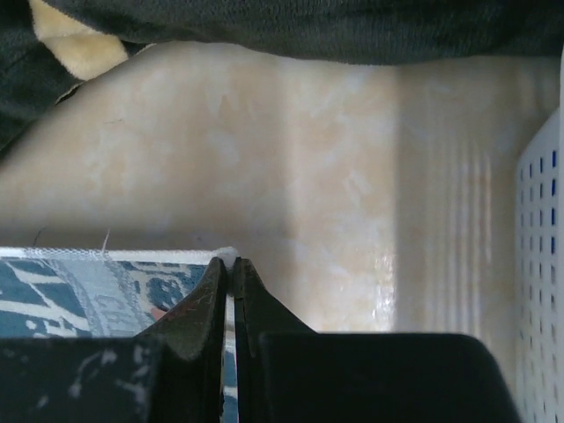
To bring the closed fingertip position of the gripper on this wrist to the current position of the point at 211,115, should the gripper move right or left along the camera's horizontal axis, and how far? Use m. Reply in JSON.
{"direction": "left", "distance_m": 0.024}

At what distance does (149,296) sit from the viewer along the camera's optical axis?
22.0 cm

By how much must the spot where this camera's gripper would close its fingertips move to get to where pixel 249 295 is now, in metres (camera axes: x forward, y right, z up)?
(-0.046, 0.010, -0.001)

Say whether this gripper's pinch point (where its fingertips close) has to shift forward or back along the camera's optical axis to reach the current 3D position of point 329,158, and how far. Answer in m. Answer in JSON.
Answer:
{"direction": "forward", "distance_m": 0.070}

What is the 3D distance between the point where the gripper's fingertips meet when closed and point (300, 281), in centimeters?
7.6

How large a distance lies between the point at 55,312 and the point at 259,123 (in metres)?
0.17

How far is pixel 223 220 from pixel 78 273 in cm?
9.6

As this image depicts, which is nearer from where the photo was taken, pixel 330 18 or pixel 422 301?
pixel 330 18

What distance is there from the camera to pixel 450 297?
8.24 inches

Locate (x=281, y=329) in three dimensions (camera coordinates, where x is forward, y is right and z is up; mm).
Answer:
(81, 0, -25)

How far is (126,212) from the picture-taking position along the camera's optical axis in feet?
0.74

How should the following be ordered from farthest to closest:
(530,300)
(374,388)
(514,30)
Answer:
(530,300) > (514,30) > (374,388)

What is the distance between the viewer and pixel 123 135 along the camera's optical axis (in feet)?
0.75

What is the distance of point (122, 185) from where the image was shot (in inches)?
8.93

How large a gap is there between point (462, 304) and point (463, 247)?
0.099 feet

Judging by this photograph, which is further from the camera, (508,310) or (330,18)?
(508,310)

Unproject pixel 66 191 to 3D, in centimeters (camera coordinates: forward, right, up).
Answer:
(23.0, -13.7, 1.3)

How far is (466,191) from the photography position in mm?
211

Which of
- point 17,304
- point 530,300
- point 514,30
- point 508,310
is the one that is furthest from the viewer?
point 17,304

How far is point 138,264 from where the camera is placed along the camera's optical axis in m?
0.22

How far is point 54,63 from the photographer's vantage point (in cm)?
18.9

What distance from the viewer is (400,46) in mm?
162

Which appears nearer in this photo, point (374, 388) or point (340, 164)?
point (374, 388)

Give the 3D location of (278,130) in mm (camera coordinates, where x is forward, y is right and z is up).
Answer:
(221, -3, 46)

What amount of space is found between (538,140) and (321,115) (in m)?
0.10

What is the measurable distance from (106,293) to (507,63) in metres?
0.26

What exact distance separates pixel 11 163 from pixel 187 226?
12.9 centimetres
